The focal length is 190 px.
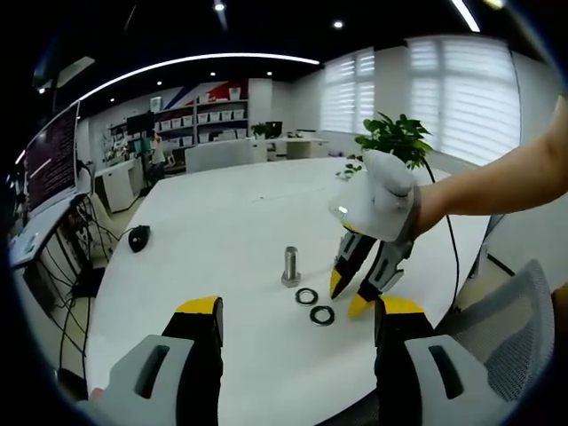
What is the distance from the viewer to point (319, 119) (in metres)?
4.335

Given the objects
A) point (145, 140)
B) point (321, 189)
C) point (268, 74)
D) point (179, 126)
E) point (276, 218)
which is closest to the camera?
point (276, 218)

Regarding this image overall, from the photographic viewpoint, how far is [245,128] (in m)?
4.833

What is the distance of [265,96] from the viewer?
482.3cm

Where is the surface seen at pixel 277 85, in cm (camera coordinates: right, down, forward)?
(-51.8, -421.5, 491.2)

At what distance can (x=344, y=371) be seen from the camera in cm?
15.8

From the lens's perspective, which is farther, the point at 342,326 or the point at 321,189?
the point at 321,189

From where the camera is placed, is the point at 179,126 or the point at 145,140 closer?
the point at 145,140

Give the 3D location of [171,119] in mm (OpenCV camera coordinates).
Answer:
(-3408, -2737, 3888)

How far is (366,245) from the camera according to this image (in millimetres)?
225

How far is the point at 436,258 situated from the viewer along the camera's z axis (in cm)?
33.4

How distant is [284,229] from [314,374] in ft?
1.086

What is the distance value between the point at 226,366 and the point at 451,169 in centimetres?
273.4

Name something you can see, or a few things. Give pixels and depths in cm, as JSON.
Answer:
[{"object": "washers", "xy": [321, 315], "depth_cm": 23.7}]

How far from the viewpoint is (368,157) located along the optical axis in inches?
5.67

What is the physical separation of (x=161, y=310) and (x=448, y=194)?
426 millimetres

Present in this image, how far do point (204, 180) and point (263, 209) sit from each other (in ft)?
1.557

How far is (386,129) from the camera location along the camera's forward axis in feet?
2.608
